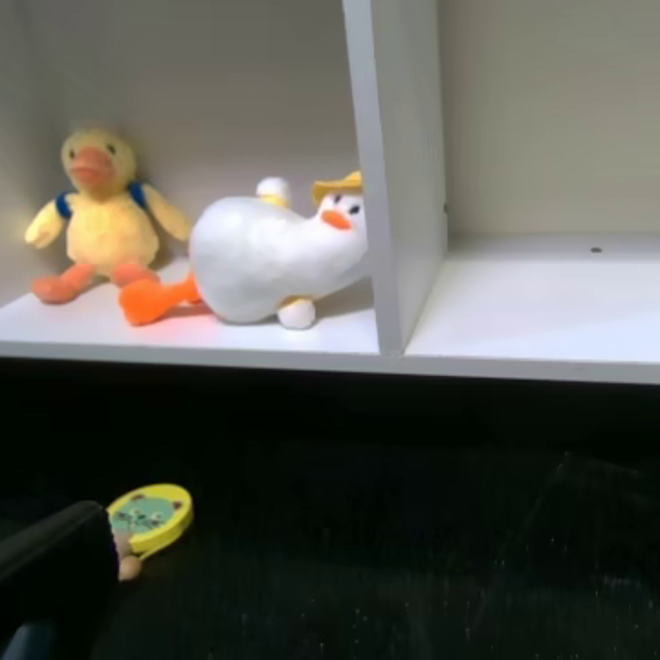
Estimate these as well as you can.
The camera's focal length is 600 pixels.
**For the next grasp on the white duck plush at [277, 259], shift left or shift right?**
left

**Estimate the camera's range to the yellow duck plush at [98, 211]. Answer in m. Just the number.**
0.434

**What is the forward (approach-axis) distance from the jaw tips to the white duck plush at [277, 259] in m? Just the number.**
0.237

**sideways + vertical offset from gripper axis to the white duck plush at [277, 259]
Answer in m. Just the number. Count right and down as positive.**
-0.072, 0.046

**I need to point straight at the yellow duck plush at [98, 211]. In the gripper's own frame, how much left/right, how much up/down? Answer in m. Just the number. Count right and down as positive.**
-0.226, 0.053

